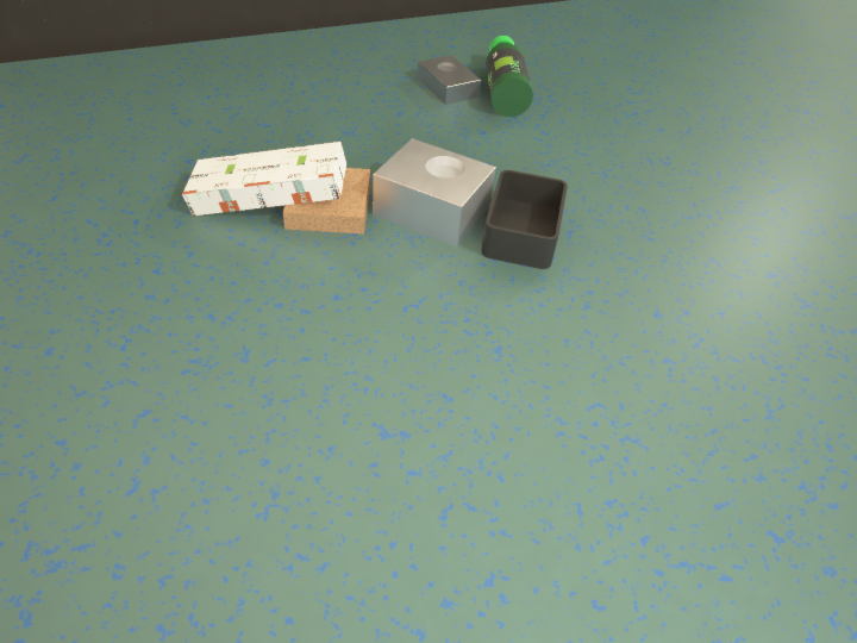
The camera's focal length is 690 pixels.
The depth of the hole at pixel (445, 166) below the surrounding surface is 10 mm.
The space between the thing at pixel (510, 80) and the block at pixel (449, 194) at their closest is 153 mm.
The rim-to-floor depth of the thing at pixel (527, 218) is 30 mm.
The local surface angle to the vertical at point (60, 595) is 90 deg.
